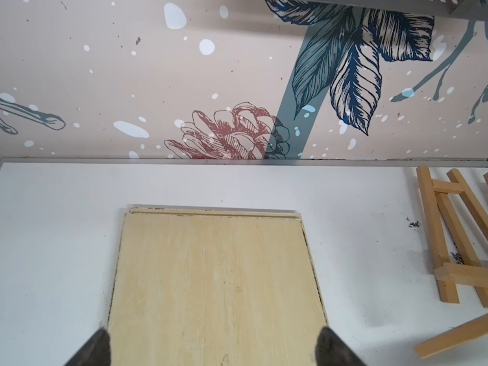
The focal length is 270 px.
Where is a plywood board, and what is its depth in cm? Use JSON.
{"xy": [217, 319], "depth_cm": 35.5}
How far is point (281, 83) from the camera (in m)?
0.469
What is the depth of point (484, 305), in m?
0.438
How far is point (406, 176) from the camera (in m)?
0.593
